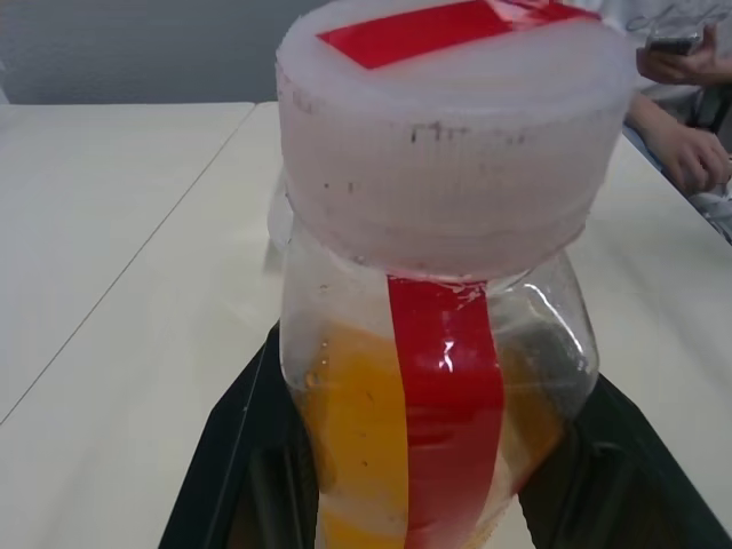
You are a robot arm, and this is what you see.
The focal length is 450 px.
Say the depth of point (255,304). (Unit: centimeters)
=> 26.5 centimeters
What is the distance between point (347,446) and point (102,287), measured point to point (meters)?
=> 0.278 meters
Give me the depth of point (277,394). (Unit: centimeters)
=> 6.5 centimeters
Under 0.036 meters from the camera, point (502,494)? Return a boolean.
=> false
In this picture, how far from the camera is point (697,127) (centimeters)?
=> 86.5 centimeters
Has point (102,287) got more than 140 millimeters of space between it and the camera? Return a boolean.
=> true
